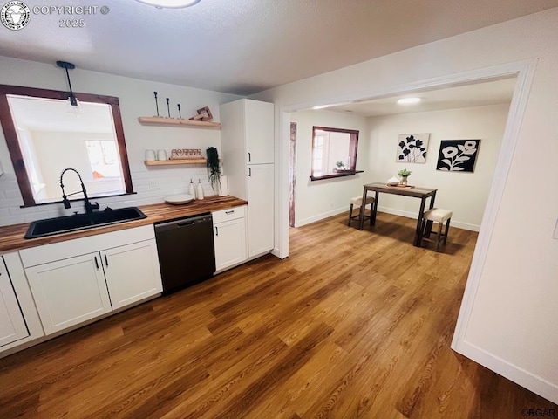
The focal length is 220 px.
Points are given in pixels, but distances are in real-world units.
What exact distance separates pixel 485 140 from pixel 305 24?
4616mm

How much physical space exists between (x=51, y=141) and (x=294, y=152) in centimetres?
573

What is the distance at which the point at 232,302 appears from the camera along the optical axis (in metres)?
2.39

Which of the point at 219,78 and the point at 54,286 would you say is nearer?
the point at 54,286

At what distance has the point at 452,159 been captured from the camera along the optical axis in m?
4.56

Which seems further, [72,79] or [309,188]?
[309,188]

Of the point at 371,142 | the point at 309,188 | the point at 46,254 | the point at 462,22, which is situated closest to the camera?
the point at 462,22

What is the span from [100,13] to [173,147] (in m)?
1.68

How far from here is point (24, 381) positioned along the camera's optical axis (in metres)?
1.58

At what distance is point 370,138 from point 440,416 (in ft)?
18.6

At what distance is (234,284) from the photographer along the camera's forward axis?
8.87ft

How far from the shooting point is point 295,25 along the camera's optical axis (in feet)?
4.57

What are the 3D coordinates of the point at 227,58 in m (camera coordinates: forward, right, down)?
(1.92, -0.44, -1.30)

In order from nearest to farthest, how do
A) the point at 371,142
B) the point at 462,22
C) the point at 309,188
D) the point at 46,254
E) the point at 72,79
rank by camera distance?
the point at 462,22, the point at 46,254, the point at 72,79, the point at 309,188, the point at 371,142

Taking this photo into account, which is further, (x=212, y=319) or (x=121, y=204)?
(x=121, y=204)

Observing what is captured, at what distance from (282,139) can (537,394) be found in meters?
3.13

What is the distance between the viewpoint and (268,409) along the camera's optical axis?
1.41 m

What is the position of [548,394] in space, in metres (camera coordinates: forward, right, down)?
(1.47, 1.79, 1.23)

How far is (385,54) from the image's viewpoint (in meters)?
1.84

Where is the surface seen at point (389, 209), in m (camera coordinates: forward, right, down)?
(5.75, 2.86, -0.01)

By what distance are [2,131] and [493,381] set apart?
4389 mm

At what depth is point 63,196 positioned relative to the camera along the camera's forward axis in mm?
2119

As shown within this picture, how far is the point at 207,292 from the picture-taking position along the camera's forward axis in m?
2.54
